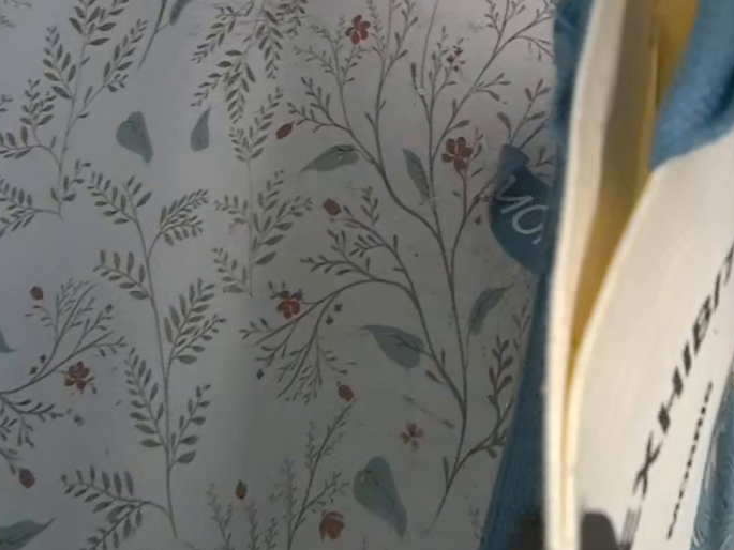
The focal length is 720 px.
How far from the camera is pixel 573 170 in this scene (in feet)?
0.242

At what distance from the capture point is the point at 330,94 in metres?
0.392

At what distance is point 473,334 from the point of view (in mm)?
343

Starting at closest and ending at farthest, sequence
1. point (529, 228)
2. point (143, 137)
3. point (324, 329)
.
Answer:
point (529, 228) < point (324, 329) < point (143, 137)

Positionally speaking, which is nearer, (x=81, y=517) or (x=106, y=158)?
(x=81, y=517)

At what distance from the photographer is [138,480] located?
39.9cm

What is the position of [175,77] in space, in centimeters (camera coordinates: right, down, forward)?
(-10.3, -10.5, 43.1)

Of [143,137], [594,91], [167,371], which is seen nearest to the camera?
[594,91]

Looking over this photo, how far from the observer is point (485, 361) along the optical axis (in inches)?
13.33

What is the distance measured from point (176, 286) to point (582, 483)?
1.134 ft

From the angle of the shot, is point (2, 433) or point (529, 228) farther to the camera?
point (2, 433)

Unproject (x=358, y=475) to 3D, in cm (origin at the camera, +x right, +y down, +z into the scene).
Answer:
(0.0, 8.2, 35.6)

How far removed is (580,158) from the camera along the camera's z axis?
0.075m

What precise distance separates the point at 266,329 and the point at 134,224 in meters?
0.096

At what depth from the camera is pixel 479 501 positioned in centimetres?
33.2

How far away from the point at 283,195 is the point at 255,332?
0.064m

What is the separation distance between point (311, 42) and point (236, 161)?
7.1 centimetres

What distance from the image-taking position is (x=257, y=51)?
413 mm

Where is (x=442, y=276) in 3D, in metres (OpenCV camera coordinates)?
(0.037, 0.000, 0.353)

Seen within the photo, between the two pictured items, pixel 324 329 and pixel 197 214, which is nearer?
pixel 324 329

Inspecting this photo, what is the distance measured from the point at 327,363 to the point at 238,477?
61 mm

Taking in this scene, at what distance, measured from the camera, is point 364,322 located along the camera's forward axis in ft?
1.197

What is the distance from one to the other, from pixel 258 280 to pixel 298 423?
68 millimetres
